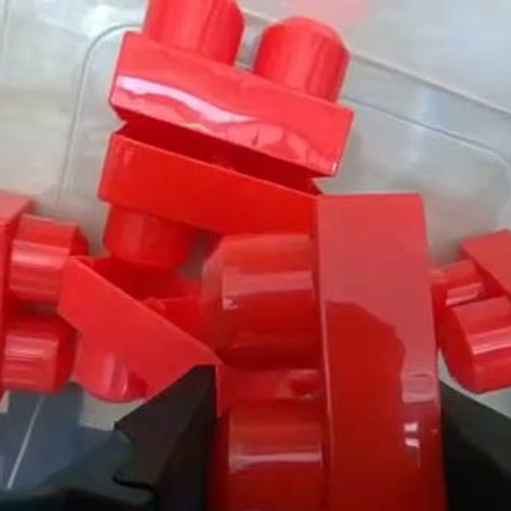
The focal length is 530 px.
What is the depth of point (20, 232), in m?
0.152
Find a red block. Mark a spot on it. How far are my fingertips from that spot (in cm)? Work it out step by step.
Where the fingertips would meet: at (319, 385), depth ≈ 10.9 cm
Red block: at (178, 90), depth ≈ 13.7 cm
Forward = object depth - fingertip depth = 13.7 - 10.9 = 2.8 cm
Right of the fingertips ≈ -3.4 cm
Down from the fingertips ≈ -7.2 cm
Straight-line distance = √(forward² + right² + down²) = √(2.8² + (-3.4)² + (-7.2)²) = 8.4 cm
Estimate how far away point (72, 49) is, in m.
0.163
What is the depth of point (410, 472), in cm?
8.2
